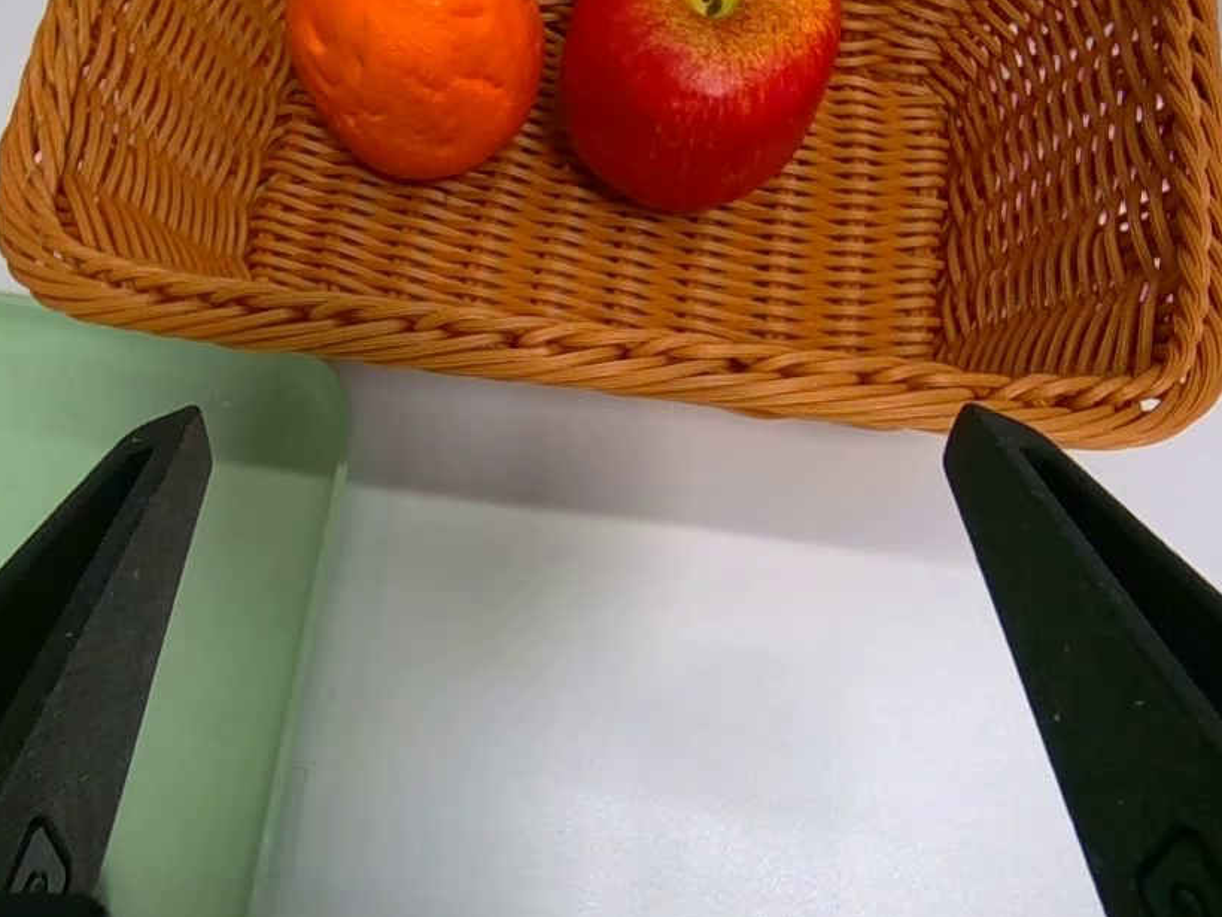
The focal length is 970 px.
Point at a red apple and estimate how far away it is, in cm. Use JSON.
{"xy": [704, 23], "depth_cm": 25.3}
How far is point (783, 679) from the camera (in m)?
0.289
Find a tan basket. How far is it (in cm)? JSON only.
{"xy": [976, 258], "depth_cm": 29.5}
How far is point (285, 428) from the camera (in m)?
0.306
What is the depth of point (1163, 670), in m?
0.083
